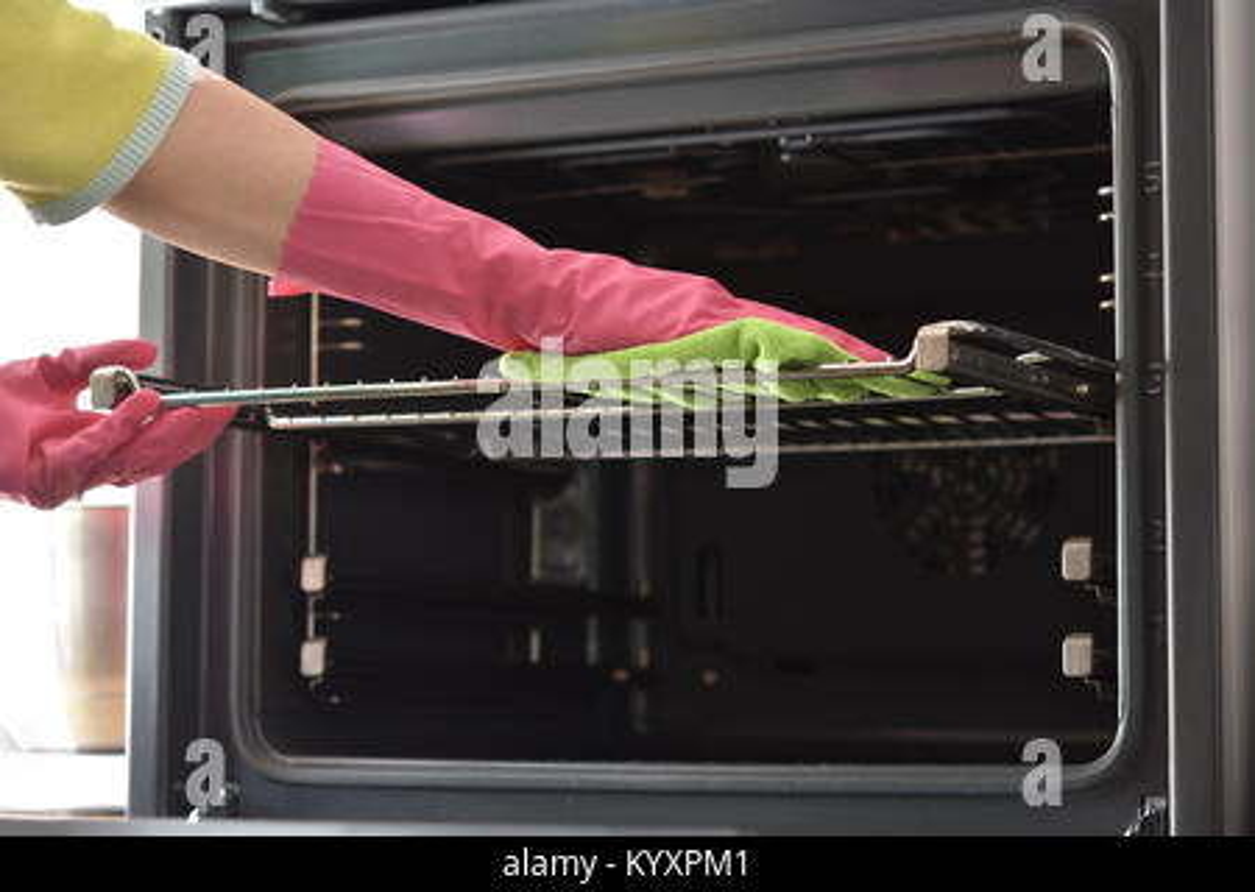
1. What's the distance to the oven rack at column 955, row 413 from the camera position in meters? Digits only.
1.55
2. Depth estimate for the pink cleaning glove at column 495, row 274, please. Report lengths in meters. Digits only.
1.38
3. Could you check which is nearer to the camera, the spot at pixel column 467, row 653 or the green striped cuff?
green striped cuff
